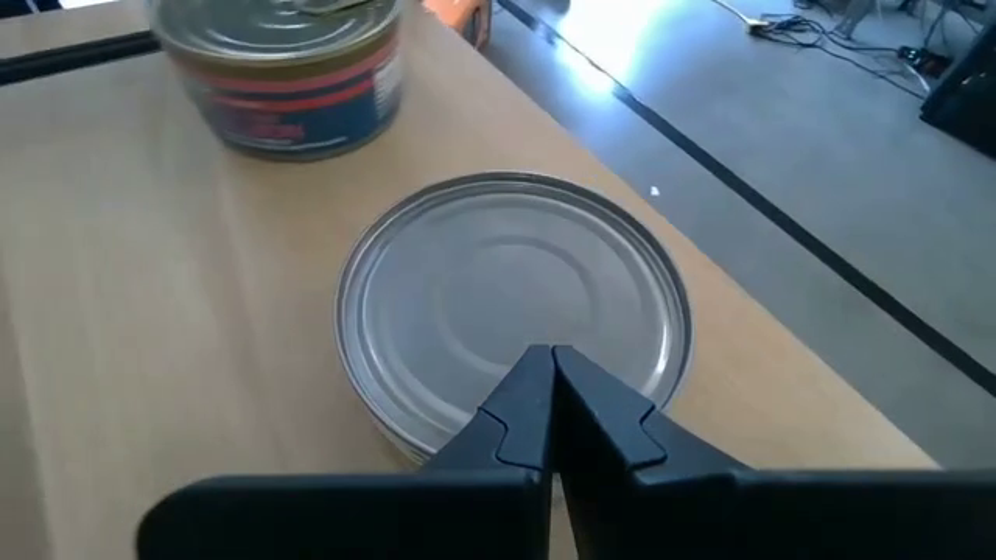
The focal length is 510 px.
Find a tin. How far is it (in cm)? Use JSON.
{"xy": [506, 263], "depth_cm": 15.9}
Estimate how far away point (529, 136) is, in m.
0.425
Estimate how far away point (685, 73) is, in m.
2.191
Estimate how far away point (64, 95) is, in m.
0.409
